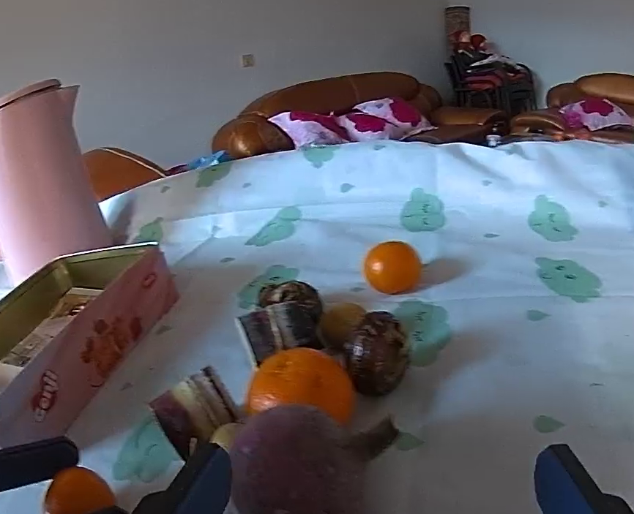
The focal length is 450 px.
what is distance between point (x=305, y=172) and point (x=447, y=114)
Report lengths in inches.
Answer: Around 130.9 inches, point to point.
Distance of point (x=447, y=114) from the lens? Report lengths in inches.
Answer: 135.8 inches.
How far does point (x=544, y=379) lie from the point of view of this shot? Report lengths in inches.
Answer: I'd say 7.6 inches.
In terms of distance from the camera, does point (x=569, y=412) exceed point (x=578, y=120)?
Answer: no
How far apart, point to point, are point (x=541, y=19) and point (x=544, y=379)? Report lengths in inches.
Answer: It comes to 178.5 inches.
